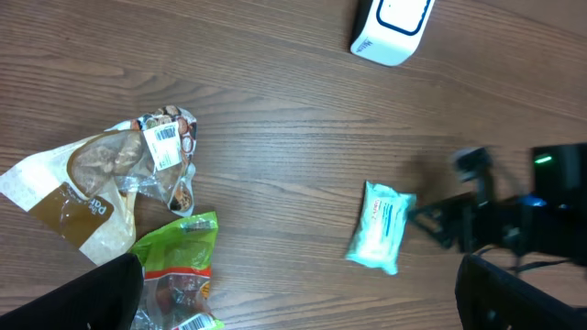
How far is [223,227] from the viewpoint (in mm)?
419

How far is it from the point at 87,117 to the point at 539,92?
776 mm

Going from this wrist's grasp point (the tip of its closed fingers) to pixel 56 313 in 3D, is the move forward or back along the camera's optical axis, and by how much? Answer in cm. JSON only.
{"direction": "back", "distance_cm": 3.3}

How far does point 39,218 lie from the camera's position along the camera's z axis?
24.4 cm

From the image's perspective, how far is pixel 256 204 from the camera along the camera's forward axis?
43.2 centimetres

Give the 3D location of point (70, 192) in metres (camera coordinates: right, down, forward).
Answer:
(-0.206, 0.025, 0.270)

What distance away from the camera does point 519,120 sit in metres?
0.562

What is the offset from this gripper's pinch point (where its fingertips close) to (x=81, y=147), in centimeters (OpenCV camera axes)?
(-20.4, -5.2, 18.8)

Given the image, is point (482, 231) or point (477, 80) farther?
point (477, 80)

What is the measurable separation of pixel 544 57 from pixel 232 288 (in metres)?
0.717

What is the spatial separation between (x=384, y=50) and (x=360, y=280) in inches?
14.13

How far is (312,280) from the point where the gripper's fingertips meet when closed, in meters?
0.383

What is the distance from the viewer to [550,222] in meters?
0.320

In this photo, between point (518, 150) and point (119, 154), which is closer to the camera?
point (119, 154)

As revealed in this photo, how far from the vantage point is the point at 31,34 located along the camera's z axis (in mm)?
365

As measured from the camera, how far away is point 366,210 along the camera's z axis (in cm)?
47.3

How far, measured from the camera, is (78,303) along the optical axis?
0.224 ft

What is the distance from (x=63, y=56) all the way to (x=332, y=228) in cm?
43.2

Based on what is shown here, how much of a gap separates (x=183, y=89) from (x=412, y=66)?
0.370 meters

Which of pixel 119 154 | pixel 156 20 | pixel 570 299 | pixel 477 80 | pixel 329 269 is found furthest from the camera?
pixel 570 299

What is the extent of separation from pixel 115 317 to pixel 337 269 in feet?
1.354

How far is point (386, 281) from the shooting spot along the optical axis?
0.483 meters

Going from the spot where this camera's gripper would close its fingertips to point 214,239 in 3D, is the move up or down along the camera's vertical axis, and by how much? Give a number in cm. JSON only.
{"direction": "down", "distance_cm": 6.6}

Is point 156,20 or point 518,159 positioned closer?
point 156,20

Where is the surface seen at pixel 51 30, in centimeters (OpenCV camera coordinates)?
(-30.5, -17.0, 37.0)

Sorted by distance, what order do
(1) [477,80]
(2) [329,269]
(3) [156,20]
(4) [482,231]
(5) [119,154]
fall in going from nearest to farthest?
1. (5) [119,154]
2. (4) [482,231]
3. (3) [156,20]
4. (2) [329,269]
5. (1) [477,80]

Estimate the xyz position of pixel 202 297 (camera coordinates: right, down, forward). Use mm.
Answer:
(-119, 170, 382)
